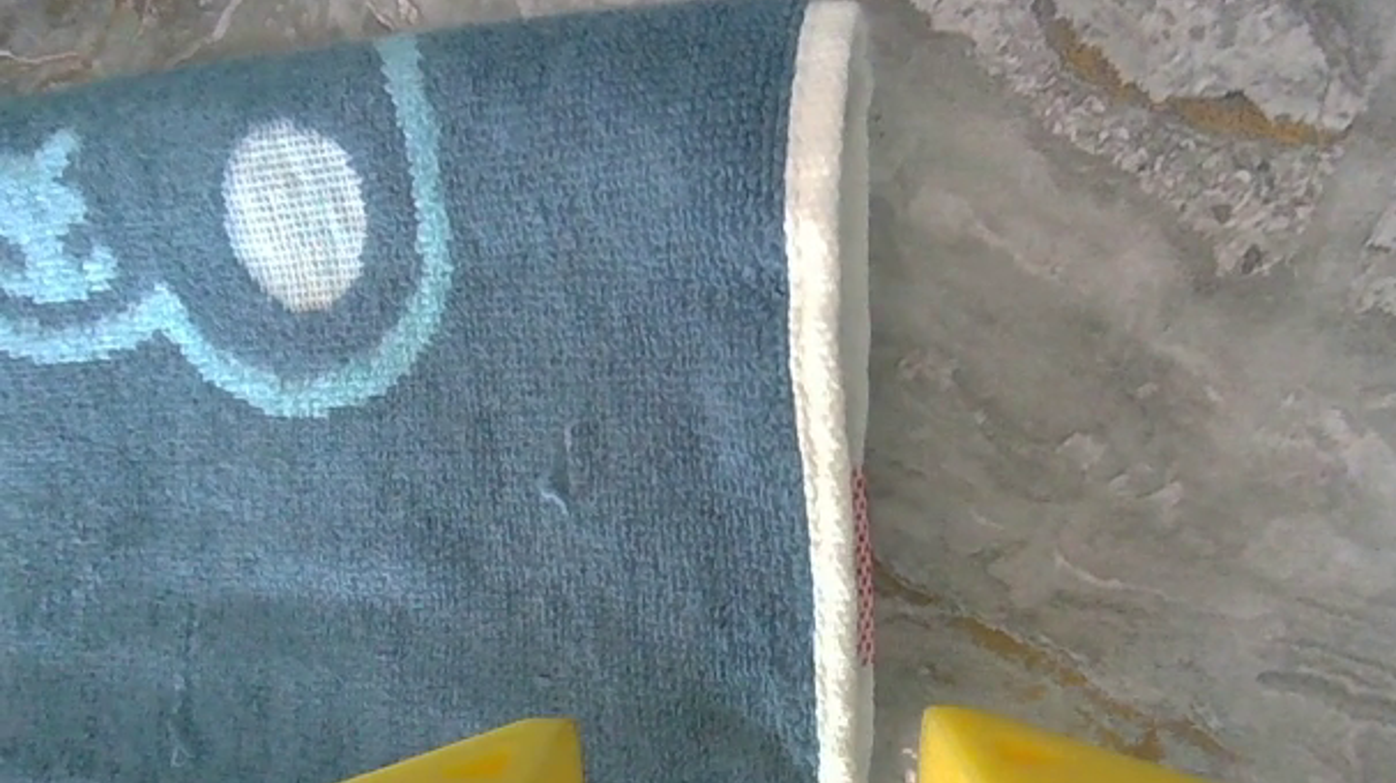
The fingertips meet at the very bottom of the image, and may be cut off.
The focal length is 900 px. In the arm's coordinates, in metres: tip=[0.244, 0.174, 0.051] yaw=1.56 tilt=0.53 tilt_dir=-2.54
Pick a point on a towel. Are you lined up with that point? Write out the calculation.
Towel: pixel (431, 358)
Going straight down, the gripper lands at: (803, 692)
Error right in the image ~ -0.052 m
Error up in the image ~ 0.043 m
Image right, in the arm's axes = (cos(yaw), sin(yaw)) = (cos(1.56), sin(1.56)) = (0.011, 1.000)
Image up, in the arm's axes = (-sin(yaw), cos(yaw)) = (-1.000, 0.011)
Move = error right * image right + error up * image up = -0.052 * (0.011, 1.000) + 0.043 * (-1.000, 0.011) = (-0.044, -0.052) m
Goal = tip + move = (0.244, 0.174) + (-0.044, -0.052) = (0.200, 0.122) m
Distance to move = sqrt((-0.044)**2 + (-0.052)**2) = 0.068 m
Lined up (within 0.02 m)? 0.068 >= 0.02, so no
